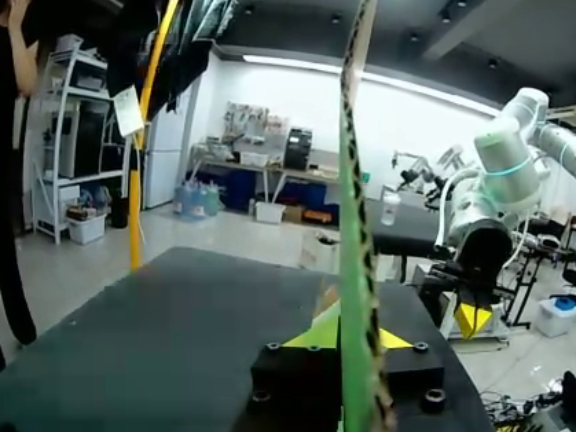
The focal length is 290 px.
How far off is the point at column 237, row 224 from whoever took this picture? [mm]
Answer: From the viewpoint of this photo, the point at column 237, row 224 is 3847 mm away.
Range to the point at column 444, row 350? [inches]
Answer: The range from the camera to the point at column 444, row 350 is 17.2 in.
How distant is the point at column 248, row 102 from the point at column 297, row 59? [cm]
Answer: Measured in 3D, the distance from the point at column 297, row 59 to the point at column 248, row 102 is 116.3 cm.
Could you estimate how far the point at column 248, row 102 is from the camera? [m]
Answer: Seen from the camera, the point at column 248, row 102 lies at a depth of 4.891 m.
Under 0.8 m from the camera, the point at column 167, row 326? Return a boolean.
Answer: true
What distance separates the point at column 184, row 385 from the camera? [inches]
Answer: Measured from the camera, the point at column 184, row 385 is 12.6 in away.
